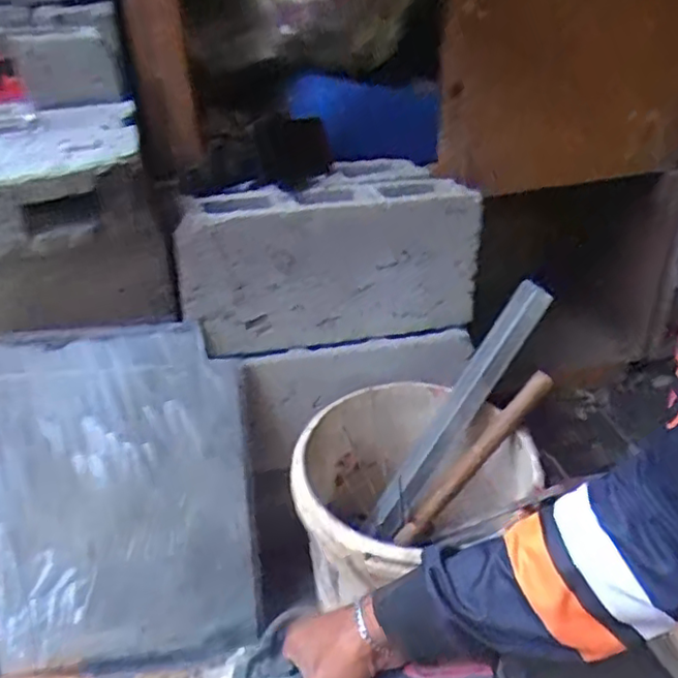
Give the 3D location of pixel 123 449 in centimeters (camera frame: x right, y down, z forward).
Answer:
(-28.1, 14.4, 85.6)

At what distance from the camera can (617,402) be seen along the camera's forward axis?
55.22 inches

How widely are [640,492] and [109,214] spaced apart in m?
0.614

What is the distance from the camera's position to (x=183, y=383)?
2.806 ft

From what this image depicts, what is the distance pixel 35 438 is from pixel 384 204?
53.4cm

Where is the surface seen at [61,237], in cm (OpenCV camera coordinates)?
(-31.4, -11.5, 74.2)

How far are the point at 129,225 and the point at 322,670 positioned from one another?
54.8 cm

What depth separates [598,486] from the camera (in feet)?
1.470

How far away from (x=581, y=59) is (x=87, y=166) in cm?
79.0

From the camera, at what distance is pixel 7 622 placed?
90.1cm

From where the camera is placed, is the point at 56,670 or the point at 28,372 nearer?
the point at 28,372

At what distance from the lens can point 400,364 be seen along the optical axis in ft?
3.082

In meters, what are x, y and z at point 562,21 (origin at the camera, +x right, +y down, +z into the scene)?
(0.340, -0.483, 0.997)

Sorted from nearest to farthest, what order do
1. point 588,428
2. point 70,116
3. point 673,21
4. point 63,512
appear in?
point 70,116, point 63,512, point 673,21, point 588,428

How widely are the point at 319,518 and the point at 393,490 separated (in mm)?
192

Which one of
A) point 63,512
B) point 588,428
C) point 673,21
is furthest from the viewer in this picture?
point 588,428

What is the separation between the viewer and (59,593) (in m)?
0.888

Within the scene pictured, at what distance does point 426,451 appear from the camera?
848 mm

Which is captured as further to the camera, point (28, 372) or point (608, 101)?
point (608, 101)

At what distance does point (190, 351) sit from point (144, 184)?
0.218m

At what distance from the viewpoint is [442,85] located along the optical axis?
100.1 cm

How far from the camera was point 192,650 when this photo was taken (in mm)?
948

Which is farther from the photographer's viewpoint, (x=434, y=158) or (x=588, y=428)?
(x=588, y=428)
